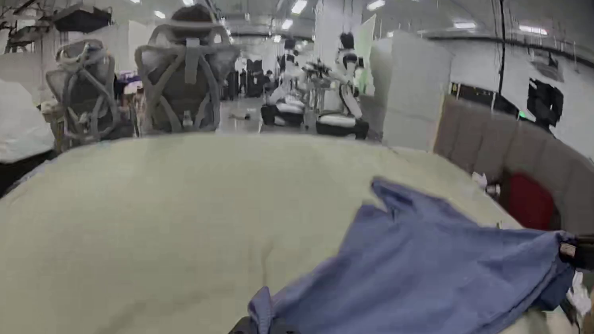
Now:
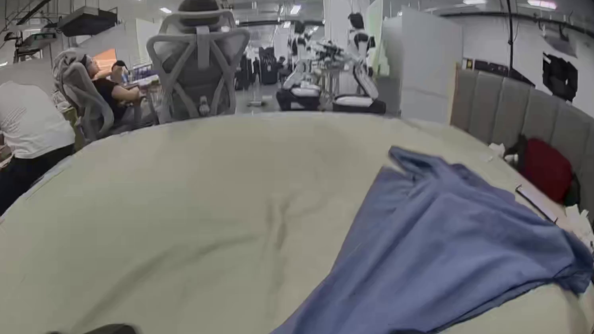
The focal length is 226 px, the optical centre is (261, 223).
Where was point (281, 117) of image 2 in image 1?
[265, 141]
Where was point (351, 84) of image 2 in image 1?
[336, 103]
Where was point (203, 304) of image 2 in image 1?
out of view
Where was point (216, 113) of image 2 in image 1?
[199, 127]
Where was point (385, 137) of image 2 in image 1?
[367, 167]
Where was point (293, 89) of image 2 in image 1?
[278, 105]
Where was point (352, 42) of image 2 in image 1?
[340, 62]
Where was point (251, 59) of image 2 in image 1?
[239, 71]
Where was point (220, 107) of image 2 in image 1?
[203, 122]
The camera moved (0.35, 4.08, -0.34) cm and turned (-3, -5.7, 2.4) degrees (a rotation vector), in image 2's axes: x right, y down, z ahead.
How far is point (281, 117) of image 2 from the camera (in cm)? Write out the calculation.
In image 1: (265, 141)
Lens distortion: too large to triangulate
Depth by eye ≈ 83.4 cm
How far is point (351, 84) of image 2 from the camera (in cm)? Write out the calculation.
In image 1: (336, 103)
Lens distortion: too large to triangulate
Depth by eye ≈ 287.2 cm
